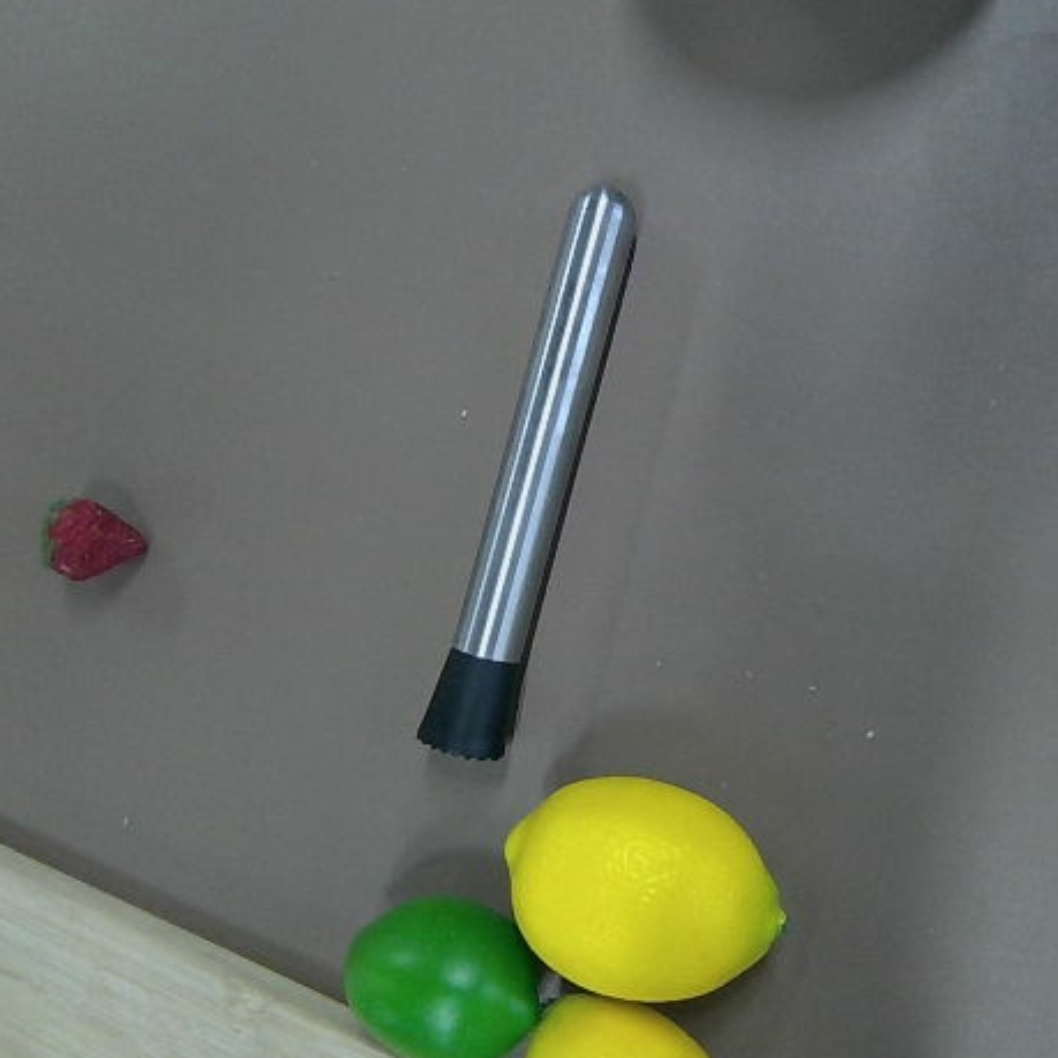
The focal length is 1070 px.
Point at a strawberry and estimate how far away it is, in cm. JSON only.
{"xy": [86, 540], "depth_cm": 41.6}
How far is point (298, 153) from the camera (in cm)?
42.9
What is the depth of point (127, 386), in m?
0.443
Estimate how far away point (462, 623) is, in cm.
37.9
